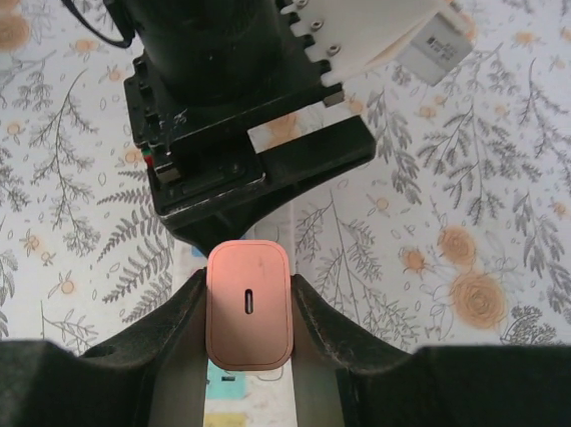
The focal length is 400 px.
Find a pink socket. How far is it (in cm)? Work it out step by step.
Position in the image: (249, 327)
Edges: (249, 240), (249, 369)
Apparent size = 369 - 240 = 129 px
Actual size ≈ 4.2 cm
Depth = focal length × actual size / apparent size = 400 × 4.2 / 129 = 13.0 cm
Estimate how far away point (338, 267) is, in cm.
28.6
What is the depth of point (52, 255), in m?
0.273
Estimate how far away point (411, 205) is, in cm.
30.7
